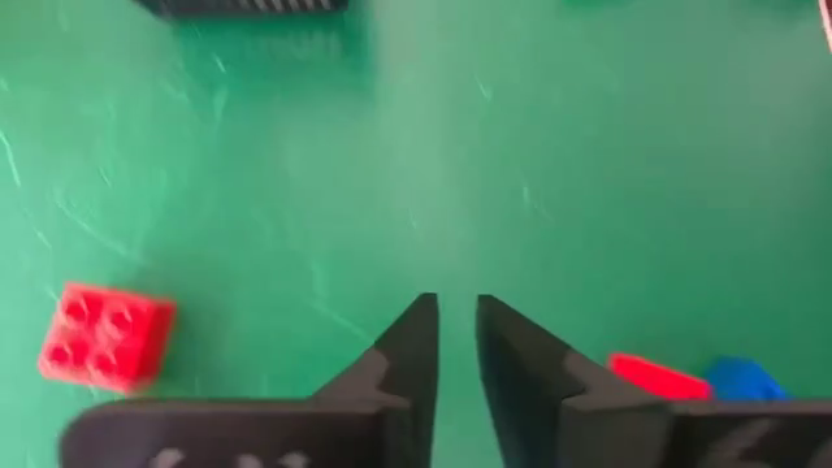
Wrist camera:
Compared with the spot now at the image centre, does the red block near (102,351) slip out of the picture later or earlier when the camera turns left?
Later
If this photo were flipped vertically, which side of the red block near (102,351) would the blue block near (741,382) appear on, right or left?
Right
